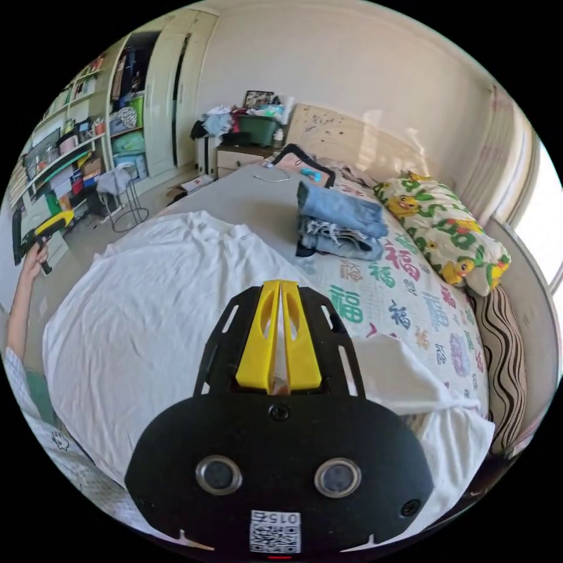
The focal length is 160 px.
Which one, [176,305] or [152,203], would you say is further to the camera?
[152,203]

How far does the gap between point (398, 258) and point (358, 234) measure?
0.383m

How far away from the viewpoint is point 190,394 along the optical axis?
24.5 cm

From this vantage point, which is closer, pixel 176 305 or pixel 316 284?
pixel 176 305

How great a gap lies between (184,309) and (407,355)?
48.0 centimetres

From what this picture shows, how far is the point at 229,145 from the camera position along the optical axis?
1540 mm

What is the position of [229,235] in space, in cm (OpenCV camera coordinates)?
(-16.3, -16.2, 51.3)

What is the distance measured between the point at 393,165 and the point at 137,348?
2.665m

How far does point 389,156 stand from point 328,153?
0.791 m

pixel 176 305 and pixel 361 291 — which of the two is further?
pixel 361 291

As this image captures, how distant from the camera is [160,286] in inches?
14.19

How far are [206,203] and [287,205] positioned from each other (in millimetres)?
385

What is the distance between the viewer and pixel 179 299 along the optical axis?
1.159 feet

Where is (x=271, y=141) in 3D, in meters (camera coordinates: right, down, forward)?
(-0.093, -1.787, 1.590)

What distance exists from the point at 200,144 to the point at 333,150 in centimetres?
169.5

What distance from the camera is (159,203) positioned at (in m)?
1.597

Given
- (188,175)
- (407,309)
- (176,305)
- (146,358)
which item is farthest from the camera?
(188,175)

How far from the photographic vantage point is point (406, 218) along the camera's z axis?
0.944 metres

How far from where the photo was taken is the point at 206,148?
1.557 meters

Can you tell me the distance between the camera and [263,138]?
153.7cm

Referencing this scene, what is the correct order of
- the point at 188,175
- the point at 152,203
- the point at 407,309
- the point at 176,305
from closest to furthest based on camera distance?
the point at 176,305, the point at 407,309, the point at 152,203, the point at 188,175

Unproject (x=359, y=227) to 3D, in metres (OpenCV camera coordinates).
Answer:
(0.264, -0.188, 0.480)

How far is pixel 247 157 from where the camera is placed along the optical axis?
151.2 cm
